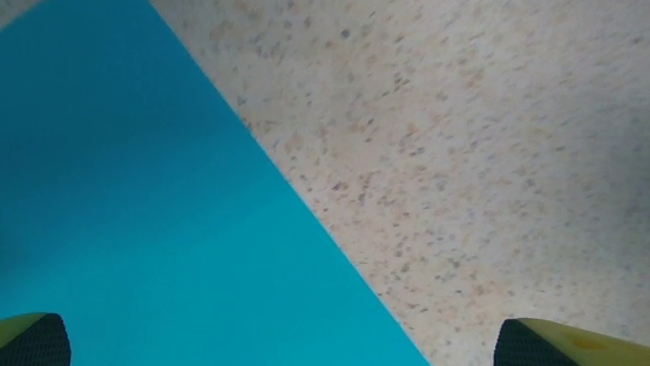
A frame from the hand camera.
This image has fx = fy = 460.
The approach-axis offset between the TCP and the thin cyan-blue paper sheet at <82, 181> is 3.5 centimeters.
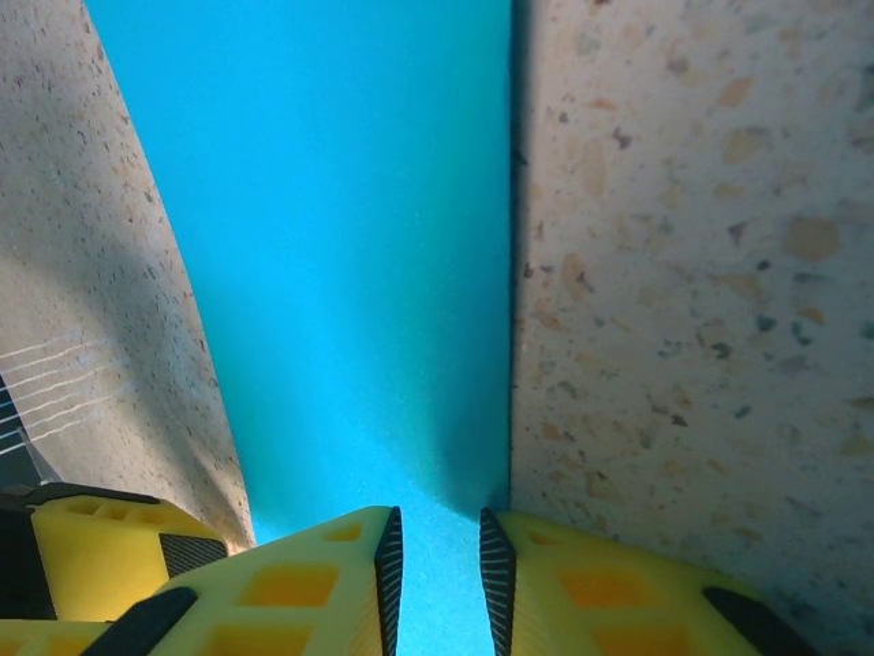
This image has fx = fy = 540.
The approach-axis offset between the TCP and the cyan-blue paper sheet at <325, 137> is 2.2 centimeters.
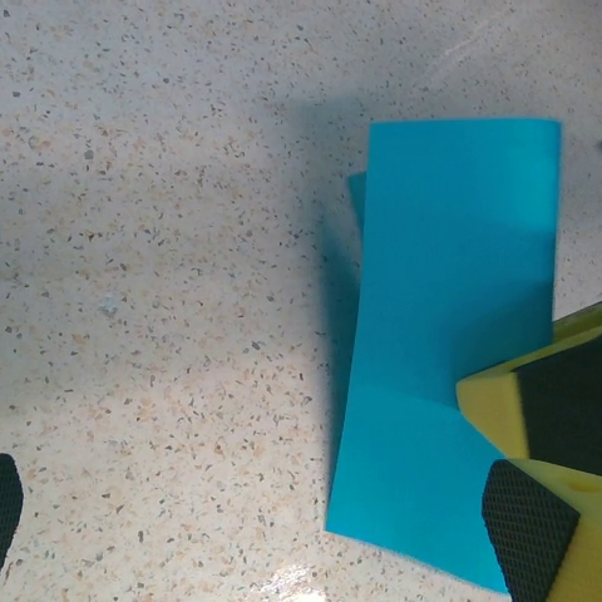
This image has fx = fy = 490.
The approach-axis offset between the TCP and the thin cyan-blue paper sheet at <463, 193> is 13.7 centimeters.
